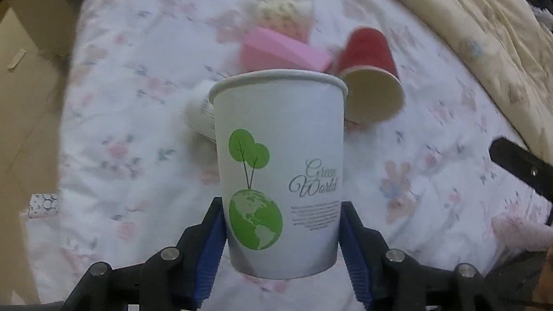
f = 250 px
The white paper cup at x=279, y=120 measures five centimetres across.
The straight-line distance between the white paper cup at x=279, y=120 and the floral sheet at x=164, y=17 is thirty-two centimetres.
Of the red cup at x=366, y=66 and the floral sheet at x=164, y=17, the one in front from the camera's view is the red cup.
